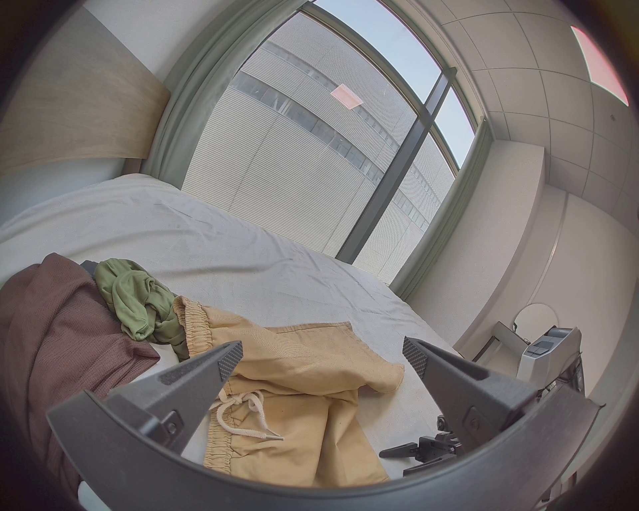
Query: If you stretched a string from point (197, 224) straight to point (372, 205), how long would it be?
Result: 51.7 inches
Query: If you stretched a string from point (296, 314) straight to point (371, 334), how long would it be?
Result: 11.4 inches
Query: If you stretched a string from point (399, 143) straight to point (470, 295), how long would it be?
Result: 66.4 inches
Query: Between point (371, 334) and point (372, 205), which is further from where the shot was taken?
Result: point (372, 205)
Query: Could you estimate how far point (197, 224) is from the camera?
Result: 22.0 inches
Query: Could you estimate how far point (296, 314) is from the camera?
Result: 17.2 inches
Query: Quick sanity check: point (470, 295) more than 40 inches out from the camera?
Result: yes
Query: which of point (399, 143) and point (219, 187) does the camera see from farther away
Result: point (399, 143)
